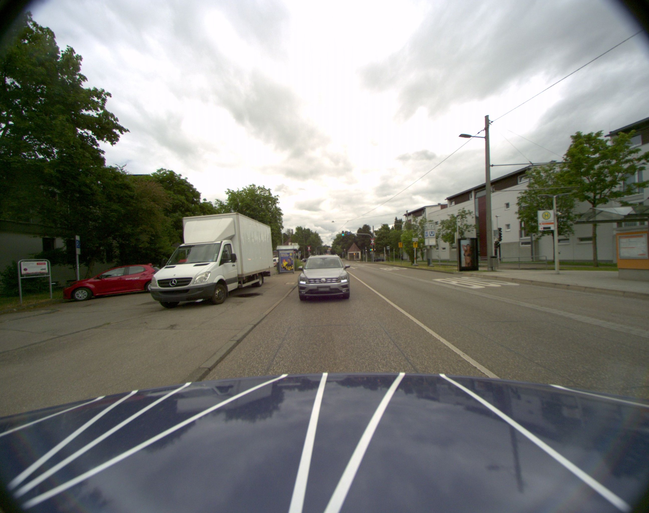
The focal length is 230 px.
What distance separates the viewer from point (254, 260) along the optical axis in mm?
10736

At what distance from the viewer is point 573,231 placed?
67.4 ft

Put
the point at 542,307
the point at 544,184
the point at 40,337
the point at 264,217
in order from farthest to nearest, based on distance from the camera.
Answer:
the point at 264,217 → the point at 544,184 → the point at 542,307 → the point at 40,337

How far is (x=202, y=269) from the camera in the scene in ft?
24.1

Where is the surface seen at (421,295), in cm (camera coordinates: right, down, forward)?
(386, 148, 921)

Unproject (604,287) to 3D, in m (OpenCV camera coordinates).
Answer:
(9.99, 1.00, 8.16)

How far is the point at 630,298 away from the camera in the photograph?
21.7 feet

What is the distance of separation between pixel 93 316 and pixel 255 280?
5611 millimetres

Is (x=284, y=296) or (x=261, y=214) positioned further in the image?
(x=261, y=214)

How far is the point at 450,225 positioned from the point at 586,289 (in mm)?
27383

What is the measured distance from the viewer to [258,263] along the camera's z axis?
11285mm

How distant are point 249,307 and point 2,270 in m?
17.2

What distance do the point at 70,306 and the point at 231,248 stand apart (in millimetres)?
7475

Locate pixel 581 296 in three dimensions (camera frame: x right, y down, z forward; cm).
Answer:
(863, 126, 770)

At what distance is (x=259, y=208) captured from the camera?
146 feet

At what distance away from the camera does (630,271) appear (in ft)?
27.6

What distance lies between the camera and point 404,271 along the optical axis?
2215 centimetres

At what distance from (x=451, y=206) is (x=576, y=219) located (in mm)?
19561

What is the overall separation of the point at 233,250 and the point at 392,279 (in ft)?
34.3

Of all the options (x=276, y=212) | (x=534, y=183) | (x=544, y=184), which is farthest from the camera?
(x=276, y=212)

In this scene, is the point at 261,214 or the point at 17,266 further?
the point at 261,214

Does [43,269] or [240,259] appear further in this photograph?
[43,269]

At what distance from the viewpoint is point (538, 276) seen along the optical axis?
1181cm
